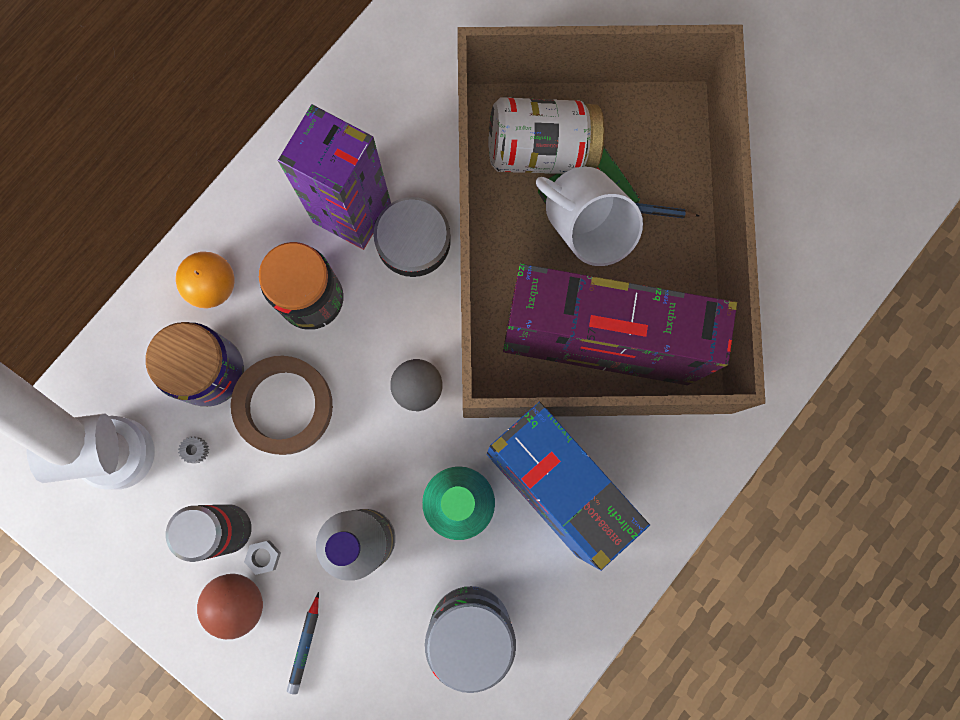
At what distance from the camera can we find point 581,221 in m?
1.026

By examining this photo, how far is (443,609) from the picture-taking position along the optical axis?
88.7 cm

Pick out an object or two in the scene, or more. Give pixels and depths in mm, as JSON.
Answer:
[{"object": "box", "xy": [567, 488], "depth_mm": 839}, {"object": "bottle", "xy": [458, 503], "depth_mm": 826}]

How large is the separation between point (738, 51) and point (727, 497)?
0.477m

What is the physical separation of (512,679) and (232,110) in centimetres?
93.8

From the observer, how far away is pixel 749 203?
956mm

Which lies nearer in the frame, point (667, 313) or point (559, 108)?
point (667, 313)

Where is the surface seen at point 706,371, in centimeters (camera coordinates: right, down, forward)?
(22.7, 1.2, 93.7)

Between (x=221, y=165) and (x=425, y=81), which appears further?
(x=221, y=165)

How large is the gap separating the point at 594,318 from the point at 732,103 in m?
0.303

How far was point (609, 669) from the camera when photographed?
1.591 metres

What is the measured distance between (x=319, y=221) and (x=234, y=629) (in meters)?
0.444

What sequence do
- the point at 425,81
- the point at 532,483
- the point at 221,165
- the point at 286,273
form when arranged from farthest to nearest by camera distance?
1. the point at 221,165
2. the point at 425,81
3. the point at 286,273
4. the point at 532,483

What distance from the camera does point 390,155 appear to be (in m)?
1.084

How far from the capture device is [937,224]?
3.542 feet

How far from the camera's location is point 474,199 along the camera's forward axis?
1.074m

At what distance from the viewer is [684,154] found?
108.5 centimetres

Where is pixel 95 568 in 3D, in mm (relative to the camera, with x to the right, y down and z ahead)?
(-416, 226, 1013)
